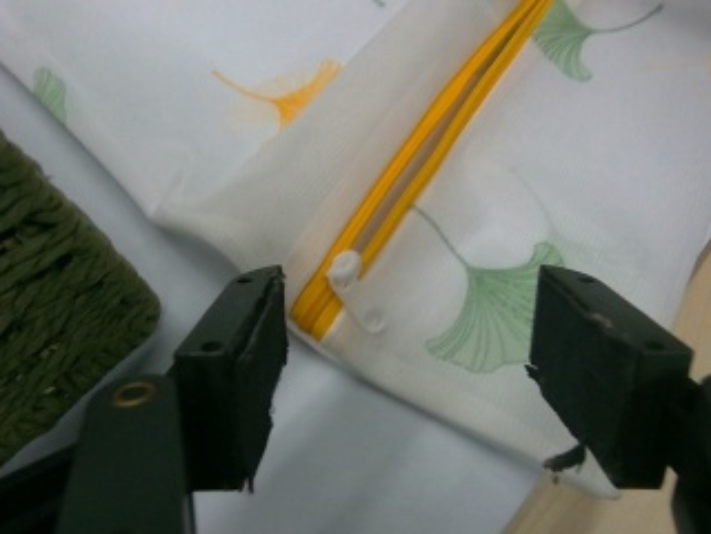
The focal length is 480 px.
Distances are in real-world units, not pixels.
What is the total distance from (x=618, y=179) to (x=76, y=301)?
6.63 inches

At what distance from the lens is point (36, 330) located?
109 mm

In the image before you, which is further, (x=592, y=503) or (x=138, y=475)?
(x=592, y=503)

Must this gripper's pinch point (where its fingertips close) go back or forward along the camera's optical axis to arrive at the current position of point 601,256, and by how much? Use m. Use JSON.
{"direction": "forward", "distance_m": 0.038}

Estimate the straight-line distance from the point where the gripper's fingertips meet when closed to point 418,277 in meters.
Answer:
0.023

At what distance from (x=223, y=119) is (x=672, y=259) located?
0.168 meters

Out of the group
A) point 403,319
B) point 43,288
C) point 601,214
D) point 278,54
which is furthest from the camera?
point 278,54

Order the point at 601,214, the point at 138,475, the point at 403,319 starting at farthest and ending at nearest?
the point at 601,214 → the point at 403,319 → the point at 138,475

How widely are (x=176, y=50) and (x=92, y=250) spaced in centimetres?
13.1

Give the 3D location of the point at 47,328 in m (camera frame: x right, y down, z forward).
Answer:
(-0.070, 0.014, 0.111)

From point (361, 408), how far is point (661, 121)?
152 millimetres

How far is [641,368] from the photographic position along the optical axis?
2.60 inches

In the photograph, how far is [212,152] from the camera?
0.587 feet

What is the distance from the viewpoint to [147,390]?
68mm

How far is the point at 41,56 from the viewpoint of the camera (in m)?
0.204

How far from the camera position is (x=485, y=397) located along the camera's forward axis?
13.8cm

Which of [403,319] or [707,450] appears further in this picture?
[403,319]

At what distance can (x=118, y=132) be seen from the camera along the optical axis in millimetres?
185

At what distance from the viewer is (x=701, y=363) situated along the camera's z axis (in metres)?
0.156

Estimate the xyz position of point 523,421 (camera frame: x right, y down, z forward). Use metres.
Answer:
(0.046, 0.042, 0.130)

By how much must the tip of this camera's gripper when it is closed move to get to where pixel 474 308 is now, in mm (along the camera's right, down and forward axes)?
(19, 4, 20)

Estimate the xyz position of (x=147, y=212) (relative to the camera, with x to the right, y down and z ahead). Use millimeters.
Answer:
(-70, -18, 165)

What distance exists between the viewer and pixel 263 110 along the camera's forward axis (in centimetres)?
18.8

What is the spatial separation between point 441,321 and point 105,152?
137 millimetres

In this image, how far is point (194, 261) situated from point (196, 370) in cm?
8.2

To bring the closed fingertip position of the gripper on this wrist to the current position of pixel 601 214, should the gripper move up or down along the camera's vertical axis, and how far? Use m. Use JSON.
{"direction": "up", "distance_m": 0.025}

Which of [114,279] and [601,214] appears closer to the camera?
[114,279]
